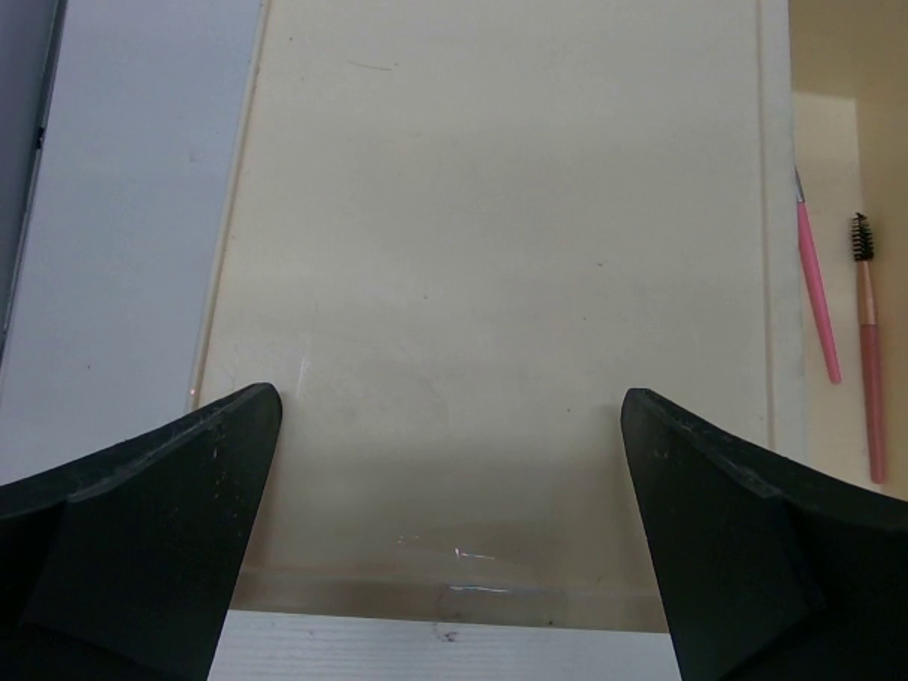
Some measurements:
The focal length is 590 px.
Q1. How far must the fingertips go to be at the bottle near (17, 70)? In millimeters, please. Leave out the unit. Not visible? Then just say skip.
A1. skip

Q2. Is the pink pencil near (817, 294) leftward or rightward of the gripper? Not visible? Then just say skip.
A2. right

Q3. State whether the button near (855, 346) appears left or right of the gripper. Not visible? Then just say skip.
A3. skip

Q4. Left/right offset of the brush-tipped pencil near (866, 353) with respect to the end effector? In millimeters, please. Leave out the unit. Positive means right. Not visible? Then just say skip.
A4. 175

